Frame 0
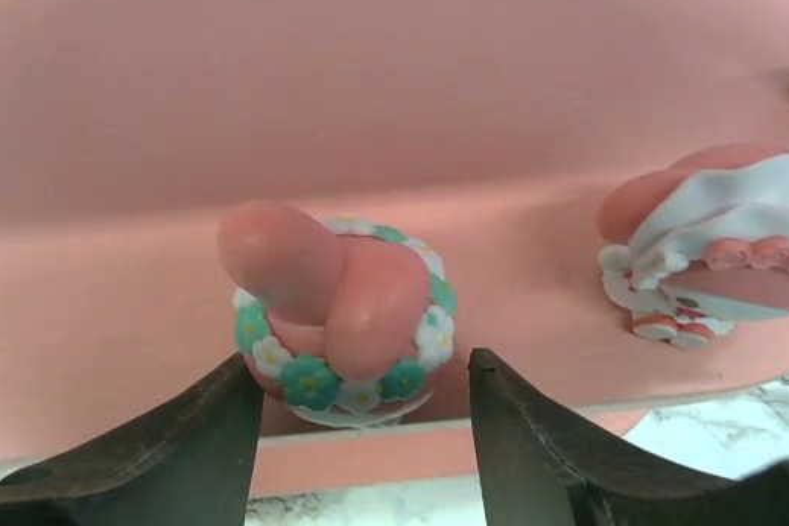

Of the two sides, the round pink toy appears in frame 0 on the right.
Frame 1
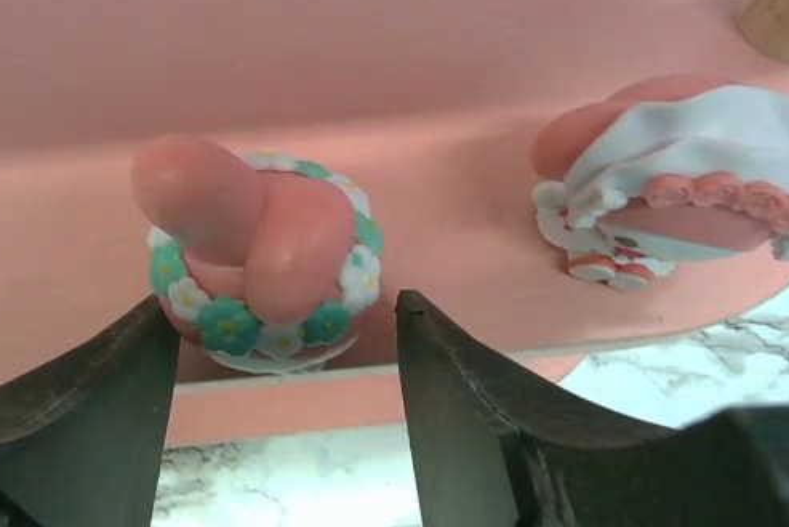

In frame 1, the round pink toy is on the right.
